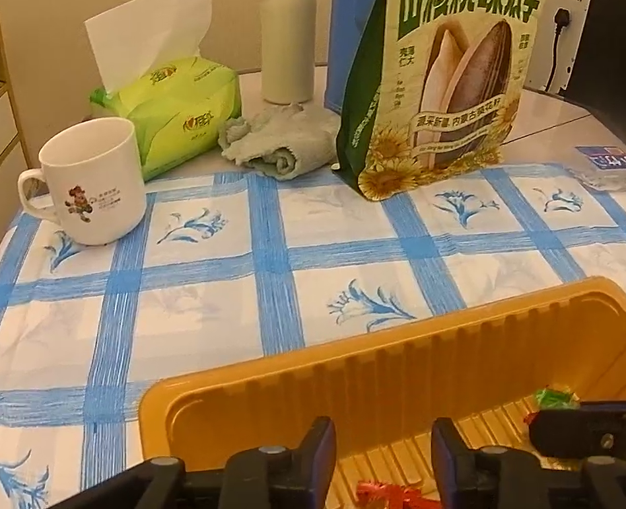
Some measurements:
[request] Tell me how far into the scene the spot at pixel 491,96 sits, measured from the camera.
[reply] about 42.9 cm
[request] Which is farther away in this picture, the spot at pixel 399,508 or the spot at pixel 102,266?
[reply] the spot at pixel 102,266
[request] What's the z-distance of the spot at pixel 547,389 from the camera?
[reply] about 27.3 cm
